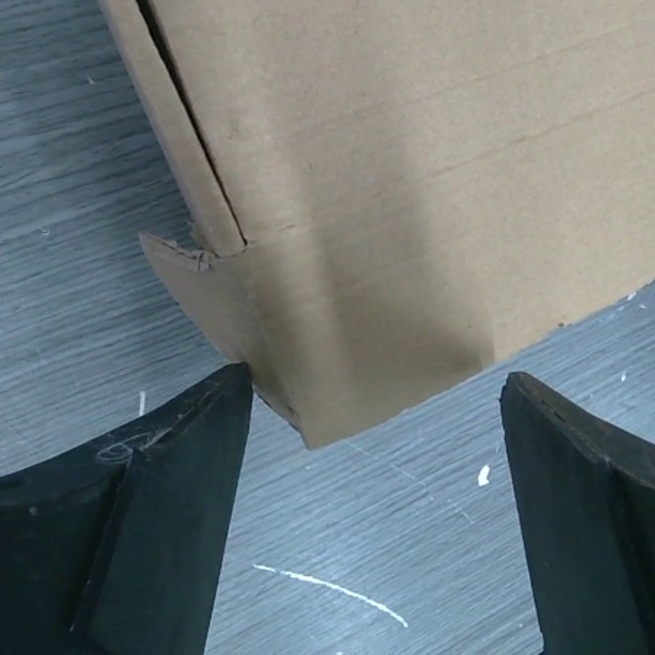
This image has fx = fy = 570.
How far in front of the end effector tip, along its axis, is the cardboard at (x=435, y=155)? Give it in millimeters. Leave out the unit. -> 26
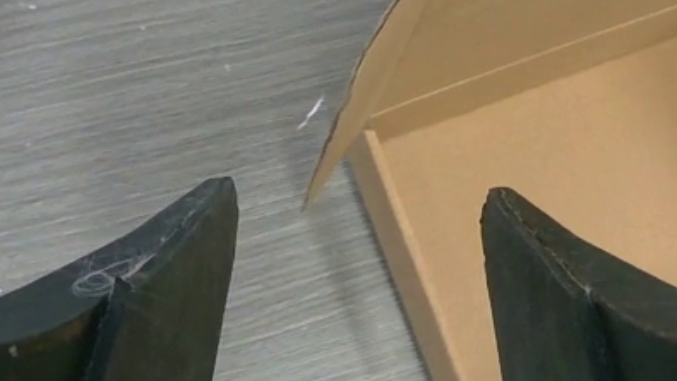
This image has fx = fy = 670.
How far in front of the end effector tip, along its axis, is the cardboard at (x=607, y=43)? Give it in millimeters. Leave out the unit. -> 182
